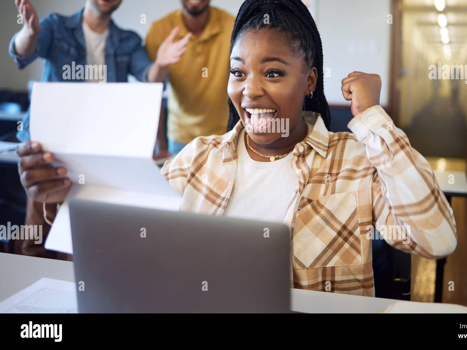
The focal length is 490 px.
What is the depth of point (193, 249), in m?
0.64
